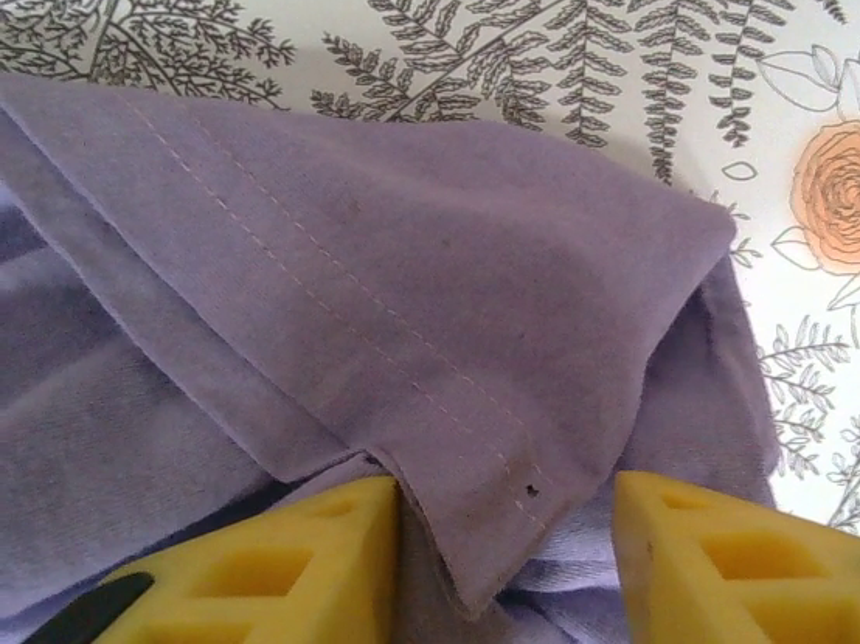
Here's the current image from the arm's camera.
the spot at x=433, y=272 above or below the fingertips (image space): Above
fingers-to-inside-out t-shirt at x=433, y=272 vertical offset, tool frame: Up by 1.1 inches
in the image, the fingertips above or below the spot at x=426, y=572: Above
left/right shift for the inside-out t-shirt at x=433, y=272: Left by 0.5 inches
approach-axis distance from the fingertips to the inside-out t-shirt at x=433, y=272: 1.0 inches
